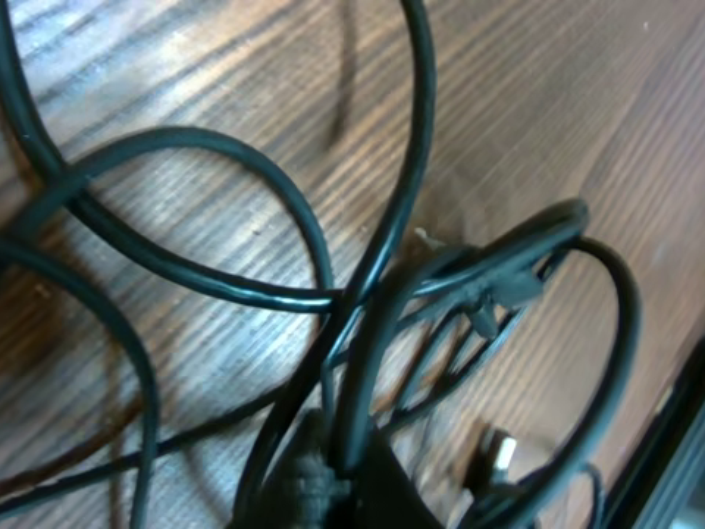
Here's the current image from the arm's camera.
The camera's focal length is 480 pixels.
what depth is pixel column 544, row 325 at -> The depth is 208 mm.
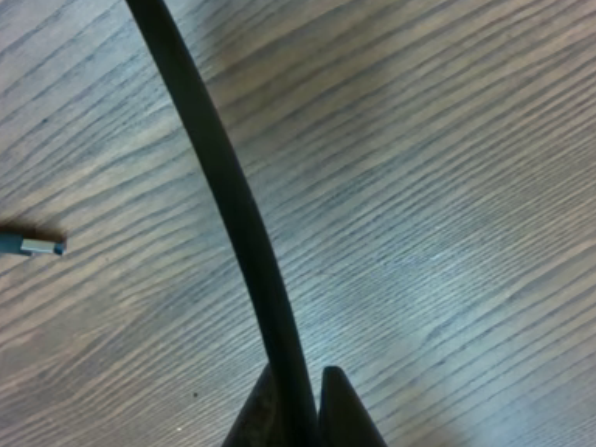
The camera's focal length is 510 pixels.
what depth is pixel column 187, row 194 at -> The depth is 217 mm.
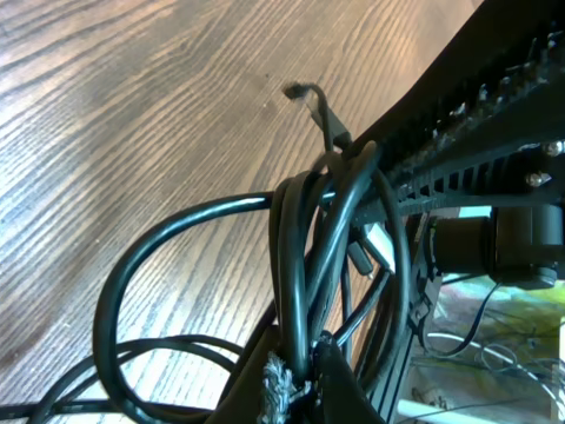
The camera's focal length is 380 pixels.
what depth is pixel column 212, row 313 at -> The depth is 250 mm.
